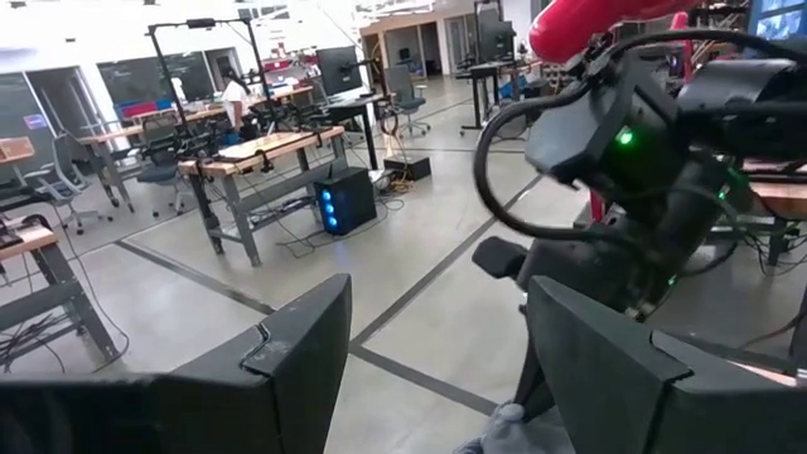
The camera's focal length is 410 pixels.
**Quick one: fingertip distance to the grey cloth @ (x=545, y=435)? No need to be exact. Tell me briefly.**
approx 0.22 m

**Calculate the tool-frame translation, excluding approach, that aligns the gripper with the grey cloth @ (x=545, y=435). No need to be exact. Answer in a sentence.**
It's 0.08 m right and 0.17 m down.

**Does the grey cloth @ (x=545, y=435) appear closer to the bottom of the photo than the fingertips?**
Yes.

